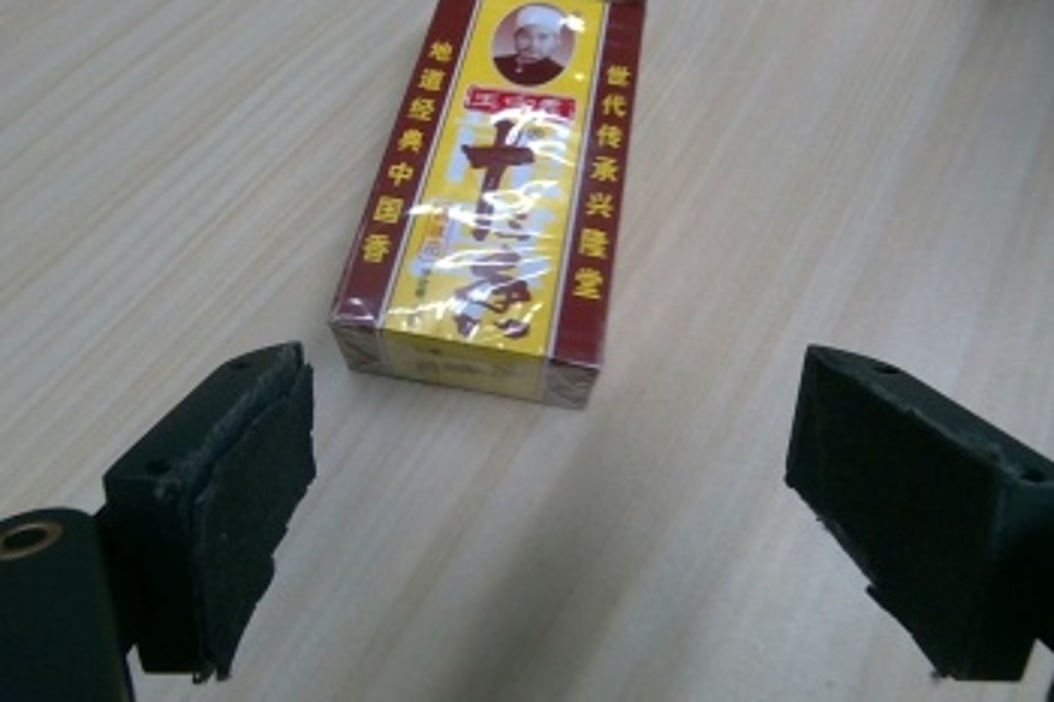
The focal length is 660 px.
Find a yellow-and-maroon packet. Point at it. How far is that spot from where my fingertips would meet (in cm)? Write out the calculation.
Where the fingertips would meet: at (549, 384), depth ≈ 11.4 cm
Yellow-and-maroon packet: at (477, 272), depth ≈ 14.4 cm
Forward = object depth - fingertip depth = 14.4 - 11.4 = 3.0 cm
Right of the fingertips ≈ -1.3 cm
Down from the fingertips ≈ -2.2 cm
Total distance = sqrt(forward^2 + right^2 + down^2) = sqrt(3.0^2 + (-1.3)^2 + (-2.2)^2) = 3.9 cm
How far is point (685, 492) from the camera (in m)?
0.147
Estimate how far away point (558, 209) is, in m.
0.152
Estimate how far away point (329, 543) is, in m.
0.142
